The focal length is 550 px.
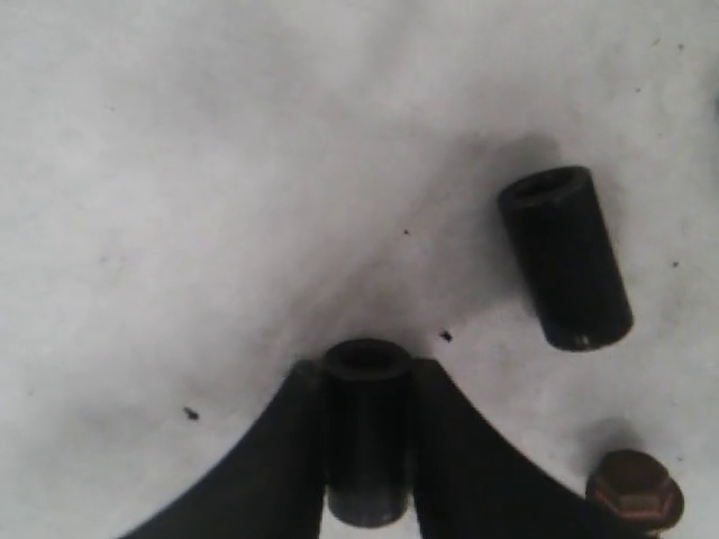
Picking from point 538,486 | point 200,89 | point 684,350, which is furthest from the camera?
point 684,350

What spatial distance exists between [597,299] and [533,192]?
0.077 feet

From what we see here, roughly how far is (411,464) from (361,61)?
0.253ft

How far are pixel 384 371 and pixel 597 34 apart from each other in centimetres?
7.8

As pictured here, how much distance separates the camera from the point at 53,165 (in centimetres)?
10.1

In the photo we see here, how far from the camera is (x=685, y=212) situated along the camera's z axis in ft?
0.404

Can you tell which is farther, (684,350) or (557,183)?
(684,350)

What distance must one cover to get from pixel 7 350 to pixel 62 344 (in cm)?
1.0

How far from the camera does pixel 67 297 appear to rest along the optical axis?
0.354 feet

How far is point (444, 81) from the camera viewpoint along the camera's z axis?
10.8 centimetres

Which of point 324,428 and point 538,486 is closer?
point 538,486

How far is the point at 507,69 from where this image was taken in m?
0.109

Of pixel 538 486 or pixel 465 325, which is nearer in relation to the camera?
pixel 538 486

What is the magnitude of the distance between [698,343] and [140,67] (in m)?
0.135

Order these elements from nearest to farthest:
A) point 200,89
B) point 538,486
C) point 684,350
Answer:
point 538,486 < point 200,89 < point 684,350

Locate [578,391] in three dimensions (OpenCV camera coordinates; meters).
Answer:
(0.051, 0.034, 0.132)

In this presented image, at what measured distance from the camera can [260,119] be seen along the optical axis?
0.104 meters

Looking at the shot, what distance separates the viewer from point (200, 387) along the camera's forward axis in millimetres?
117

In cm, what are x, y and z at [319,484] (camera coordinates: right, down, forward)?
(-0.7, 4.3, 10.1)

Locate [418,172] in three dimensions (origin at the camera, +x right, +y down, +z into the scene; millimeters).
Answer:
(12, -15, 112)

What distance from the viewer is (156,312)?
0.111m

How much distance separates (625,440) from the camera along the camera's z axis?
5.42 inches

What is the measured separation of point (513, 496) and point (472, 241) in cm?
5.9
